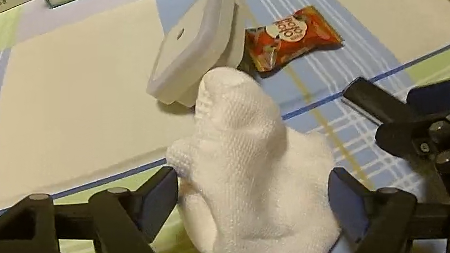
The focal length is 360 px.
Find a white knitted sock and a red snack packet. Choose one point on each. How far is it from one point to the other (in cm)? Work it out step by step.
White knitted sock: pixel (254, 179), depth ~ 13.7 cm
Red snack packet: pixel (276, 44), depth ~ 23.8 cm
Offset across the image ~ 6.5 cm
Depth offset = 23.8 - 13.7 = 10.1 cm
Total distance = sqrt(offset across the image**2 + depth offset**2) = sqrt(6.5**2 + 10.1**2) = 12.0 cm
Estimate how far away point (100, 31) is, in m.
0.28
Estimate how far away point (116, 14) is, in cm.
30.1
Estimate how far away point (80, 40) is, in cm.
27.8
